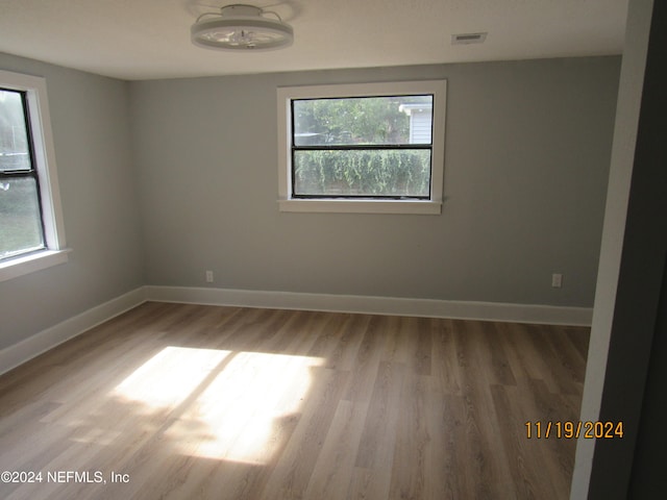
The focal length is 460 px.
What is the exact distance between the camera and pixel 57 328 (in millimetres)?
3736

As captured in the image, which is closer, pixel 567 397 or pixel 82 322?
pixel 567 397

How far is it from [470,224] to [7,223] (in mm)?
3690

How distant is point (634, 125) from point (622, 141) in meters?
0.07

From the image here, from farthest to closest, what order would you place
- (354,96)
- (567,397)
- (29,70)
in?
(354,96) → (29,70) → (567,397)

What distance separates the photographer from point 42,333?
11.7ft

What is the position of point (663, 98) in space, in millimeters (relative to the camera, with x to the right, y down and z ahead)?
(779, -358, 1084)

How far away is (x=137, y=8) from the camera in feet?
7.63

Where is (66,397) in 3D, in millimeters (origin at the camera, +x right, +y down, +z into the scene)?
(-1702, 939, 2920)

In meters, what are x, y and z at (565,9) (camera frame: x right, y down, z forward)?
(1.23, -1.27, 2.43)

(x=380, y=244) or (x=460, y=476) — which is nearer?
(x=460, y=476)

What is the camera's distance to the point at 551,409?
2738mm

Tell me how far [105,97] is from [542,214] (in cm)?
408

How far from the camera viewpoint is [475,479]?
2.16 metres

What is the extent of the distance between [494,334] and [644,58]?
3107mm

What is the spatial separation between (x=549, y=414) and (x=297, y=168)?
294cm

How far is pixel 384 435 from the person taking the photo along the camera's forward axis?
8.23 ft

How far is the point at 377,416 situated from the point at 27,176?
10.2 feet

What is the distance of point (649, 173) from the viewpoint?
1115 mm

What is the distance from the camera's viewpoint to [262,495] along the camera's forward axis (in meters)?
2.06

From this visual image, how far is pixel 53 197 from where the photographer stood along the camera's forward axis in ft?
12.0

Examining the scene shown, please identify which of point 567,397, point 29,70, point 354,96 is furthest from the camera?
point 354,96
